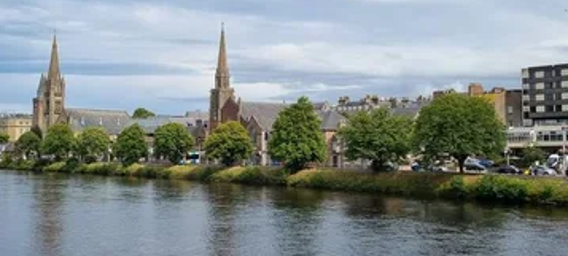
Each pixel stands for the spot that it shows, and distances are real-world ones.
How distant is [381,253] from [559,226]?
1859cm

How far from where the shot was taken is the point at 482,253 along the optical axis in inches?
1799

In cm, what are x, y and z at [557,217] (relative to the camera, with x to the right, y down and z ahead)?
(2233, 727, 6381)

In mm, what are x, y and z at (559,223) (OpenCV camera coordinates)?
(20875, 7236, 59319)

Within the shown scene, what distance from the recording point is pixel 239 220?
208 ft

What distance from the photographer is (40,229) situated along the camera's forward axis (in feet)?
186

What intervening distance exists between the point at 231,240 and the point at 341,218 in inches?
598

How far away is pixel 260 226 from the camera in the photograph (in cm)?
5881

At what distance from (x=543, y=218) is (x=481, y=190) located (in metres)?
16.8

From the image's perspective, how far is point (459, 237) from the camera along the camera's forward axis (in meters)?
52.1

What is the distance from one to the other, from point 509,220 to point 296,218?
1708 centimetres

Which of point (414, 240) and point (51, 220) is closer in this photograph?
point (414, 240)

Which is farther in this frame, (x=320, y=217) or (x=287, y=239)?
(x=320, y=217)

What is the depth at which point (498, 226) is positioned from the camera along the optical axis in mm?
57942

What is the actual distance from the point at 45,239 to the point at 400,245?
2367 centimetres

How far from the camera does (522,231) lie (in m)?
54.9

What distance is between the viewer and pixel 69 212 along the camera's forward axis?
228 feet

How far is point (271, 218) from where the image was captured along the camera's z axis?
64.3m

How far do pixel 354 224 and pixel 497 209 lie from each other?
18399mm

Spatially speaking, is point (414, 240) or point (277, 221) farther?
point (277, 221)

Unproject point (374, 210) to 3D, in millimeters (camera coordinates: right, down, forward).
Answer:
(8280, 7568, 70962)
